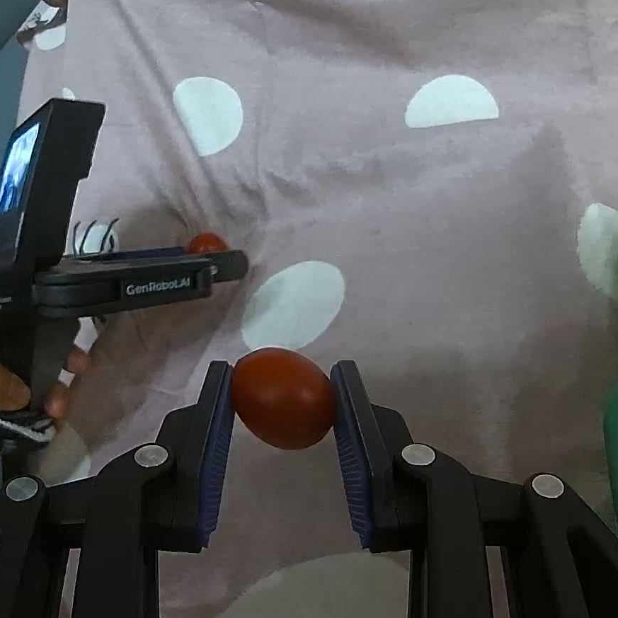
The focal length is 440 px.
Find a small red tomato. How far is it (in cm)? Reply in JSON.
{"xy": [282, 396], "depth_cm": 10.7}
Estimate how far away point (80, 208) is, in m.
0.354
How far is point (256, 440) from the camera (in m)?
0.200
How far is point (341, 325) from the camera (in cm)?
23.2
